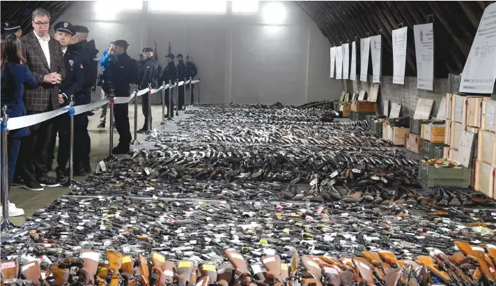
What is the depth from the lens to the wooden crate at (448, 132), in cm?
845.3
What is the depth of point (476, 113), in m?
7.49
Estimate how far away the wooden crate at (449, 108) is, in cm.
838.3
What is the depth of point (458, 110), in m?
8.06
